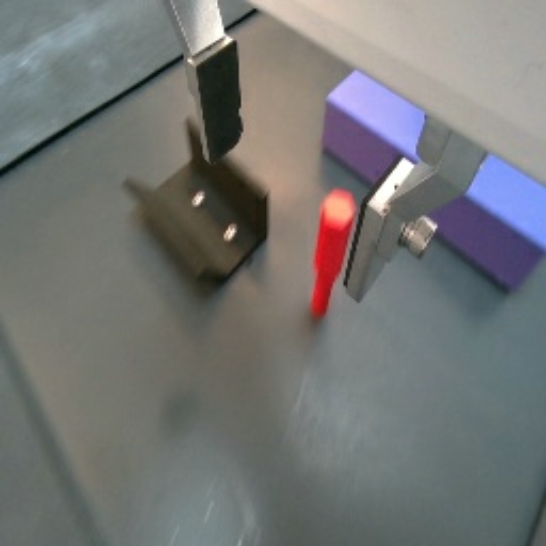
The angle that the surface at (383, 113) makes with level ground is 1°.
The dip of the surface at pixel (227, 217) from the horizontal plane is 2°.
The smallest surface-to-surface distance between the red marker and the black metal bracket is 69 millimeters.
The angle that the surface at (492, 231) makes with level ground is 90°.
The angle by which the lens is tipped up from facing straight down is 34°.
